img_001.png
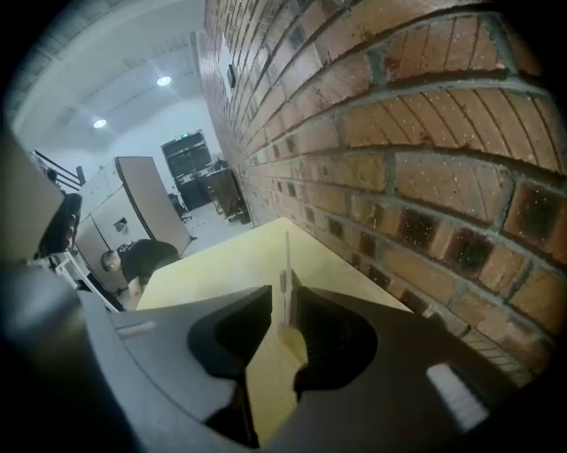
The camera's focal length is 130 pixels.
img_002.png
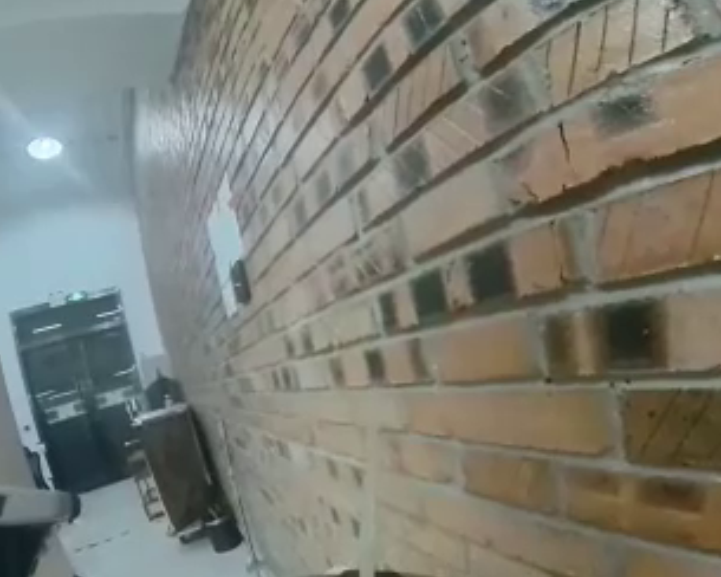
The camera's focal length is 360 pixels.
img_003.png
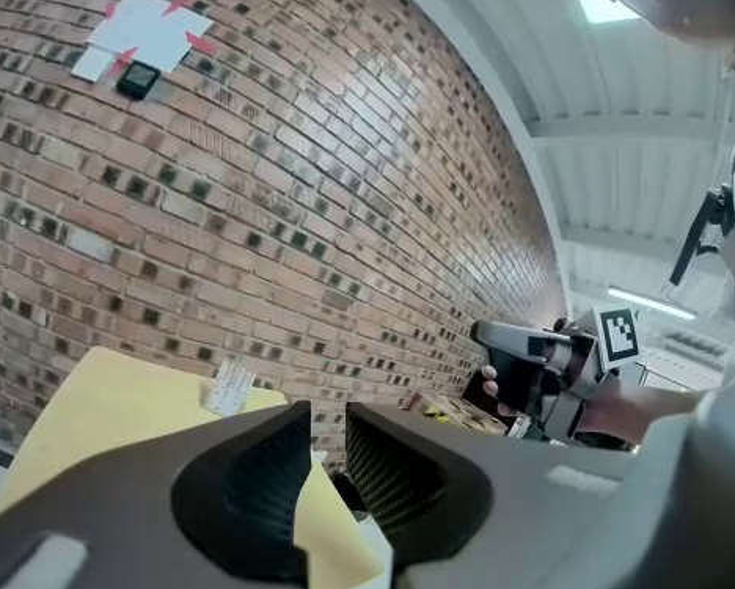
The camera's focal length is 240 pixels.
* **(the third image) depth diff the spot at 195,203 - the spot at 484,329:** 21.5 cm
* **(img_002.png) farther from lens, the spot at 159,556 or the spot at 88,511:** The spot at 88,511
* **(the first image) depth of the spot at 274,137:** 35.0 cm
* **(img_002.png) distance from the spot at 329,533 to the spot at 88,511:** 456.5 cm
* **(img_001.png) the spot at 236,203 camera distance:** 259.1 cm
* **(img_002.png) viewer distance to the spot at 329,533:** 66.3 cm
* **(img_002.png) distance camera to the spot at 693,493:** 14.9 cm
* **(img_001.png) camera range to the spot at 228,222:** 280.0 cm
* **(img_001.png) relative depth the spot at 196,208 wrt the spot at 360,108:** 487.8 cm
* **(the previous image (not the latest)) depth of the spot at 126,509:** 309.8 cm
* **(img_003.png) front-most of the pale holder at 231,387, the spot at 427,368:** The pale holder at 231,387
